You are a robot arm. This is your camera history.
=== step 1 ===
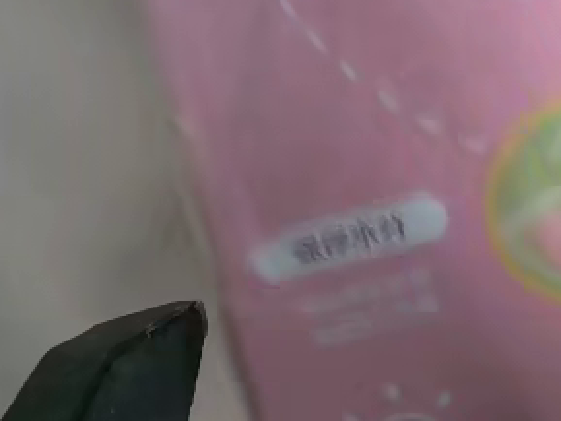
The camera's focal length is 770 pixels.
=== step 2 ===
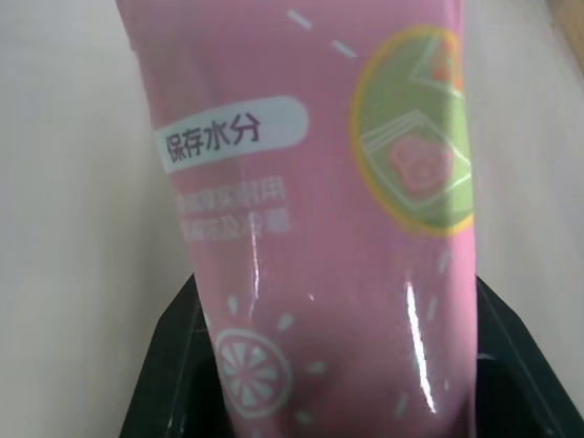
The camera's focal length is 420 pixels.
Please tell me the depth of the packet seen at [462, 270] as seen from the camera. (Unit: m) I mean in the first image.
Maybe 0.085 m.
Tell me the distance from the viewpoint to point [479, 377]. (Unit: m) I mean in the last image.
Roughly 0.064 m from the viewpoint.
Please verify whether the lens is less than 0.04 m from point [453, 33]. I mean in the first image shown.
no
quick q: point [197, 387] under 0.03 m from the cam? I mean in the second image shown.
no
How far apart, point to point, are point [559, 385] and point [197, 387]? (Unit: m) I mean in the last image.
roughly 0.053 m
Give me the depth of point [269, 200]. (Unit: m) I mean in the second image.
Roughly 0.058 m from the viewpoint.
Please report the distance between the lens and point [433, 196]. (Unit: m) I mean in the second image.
I'd estimate 0.059 m.
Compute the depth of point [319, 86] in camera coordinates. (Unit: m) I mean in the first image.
I'd estimate 0.089 m.
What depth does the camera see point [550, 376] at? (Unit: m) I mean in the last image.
Its depth is about 0.063 m.
